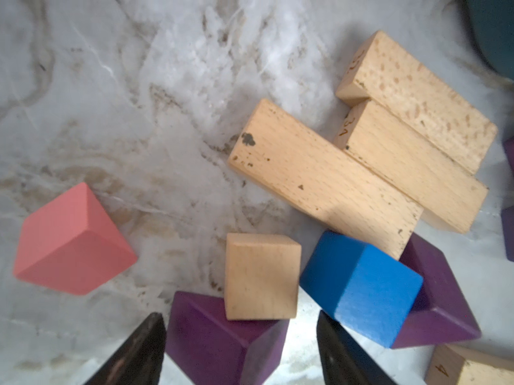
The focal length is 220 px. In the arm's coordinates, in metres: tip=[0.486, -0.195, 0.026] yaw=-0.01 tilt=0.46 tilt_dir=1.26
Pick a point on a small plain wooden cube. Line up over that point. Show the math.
Small plain wooden cube: pixel (262, 257)
Where the gripper would land: (241, 321)
Gap right in the image ≈ 0.007 m
Gap up in the image ≈ 0.029 m
Image right, in the arm's axes = (cos(yaw), sin(yaw)) = (cos(-0.01), sin(-0.01)) = (1.000, -0.010)
Image up, in the arm's axes = (-sin(yaw), cos(yaw)) = (0.010, 1.000)
Move = gap right × image right + gap up × image up = 0.007 × (1.000, -0.010) + 0.029 × (0.010, 1.000) = (0.007, 0.029) m
Goal = tip + move = (0.486, -0.195) + (0.007, 0.029) = (0.493, -0.166) m
Length of the move = √(0.007² + 0.029²) = 0.030 m
Lined up before the move (within 0.02 m)? 0.030 ≥ 0.02, so no
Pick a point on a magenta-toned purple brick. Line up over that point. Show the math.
Magenta-toned purple brick: pixel (440, 321)
Where the gripper would land: (241, 321)
Gap right in the image ≈ 0.077 m
Gap up in the image ≈ 0.005 m
Image right, in the arm's axes = (cos(yaw), sin(yaw)) = (cos(-0.01), sin(-0.01)) = (1.000, -0.010)
Image up, in the arm's axes = (-sin(yaw), cos(yaw)) = (0.010, 1.000)
Move = gap right × image right + gap up × image up = 0.077 × (1.000, -0.010) + 0.005 × (0.010, 1.000) = (0.077, 0.004) m
Goal = tip + move = (0.486, -0.195) + (0.077, 0.004) = (0.563, -0.191) m
Length of the move = √(0.077² + 0.004²) = 0.077 m
Lined up before the move (within 0.02 m)? 0.077 ≥ 0.02, so no
